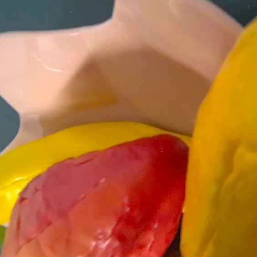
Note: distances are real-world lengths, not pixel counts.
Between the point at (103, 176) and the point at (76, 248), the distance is 0.018 m.
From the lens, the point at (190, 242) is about 0.077 m away.
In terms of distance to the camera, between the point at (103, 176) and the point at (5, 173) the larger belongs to the point at (5, 173).
